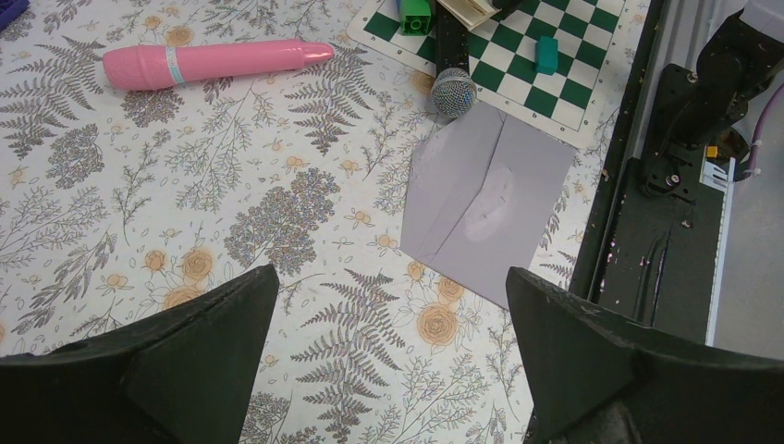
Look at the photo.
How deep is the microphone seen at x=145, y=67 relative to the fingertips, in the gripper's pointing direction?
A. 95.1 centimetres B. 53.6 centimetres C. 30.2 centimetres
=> C
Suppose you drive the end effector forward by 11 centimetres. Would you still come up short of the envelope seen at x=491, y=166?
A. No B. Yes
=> B
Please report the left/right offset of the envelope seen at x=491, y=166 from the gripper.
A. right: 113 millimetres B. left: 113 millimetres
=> A
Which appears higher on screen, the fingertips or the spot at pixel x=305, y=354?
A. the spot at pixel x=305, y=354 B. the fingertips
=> B
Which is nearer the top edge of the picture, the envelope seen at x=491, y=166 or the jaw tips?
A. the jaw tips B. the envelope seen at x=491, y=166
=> B
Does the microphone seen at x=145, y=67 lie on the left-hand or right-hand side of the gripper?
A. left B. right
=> A
